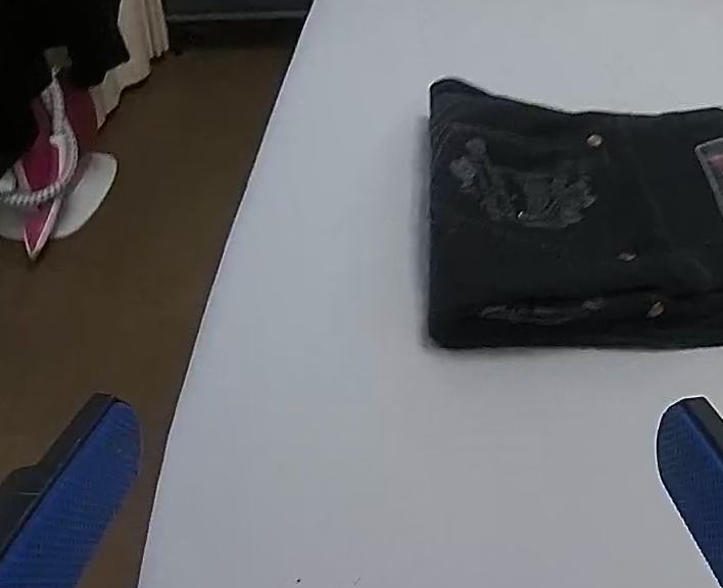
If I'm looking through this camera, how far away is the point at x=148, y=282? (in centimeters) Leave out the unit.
119.2
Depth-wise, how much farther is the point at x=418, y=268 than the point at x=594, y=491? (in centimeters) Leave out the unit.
10.7
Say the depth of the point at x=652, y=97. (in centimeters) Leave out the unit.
52.8
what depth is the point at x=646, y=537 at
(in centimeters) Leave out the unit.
24.1
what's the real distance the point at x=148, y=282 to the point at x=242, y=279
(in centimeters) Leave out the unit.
90.1
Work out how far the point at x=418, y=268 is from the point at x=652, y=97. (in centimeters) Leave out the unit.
33.5
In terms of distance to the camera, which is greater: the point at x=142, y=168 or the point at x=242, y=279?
point at x=142, y=168
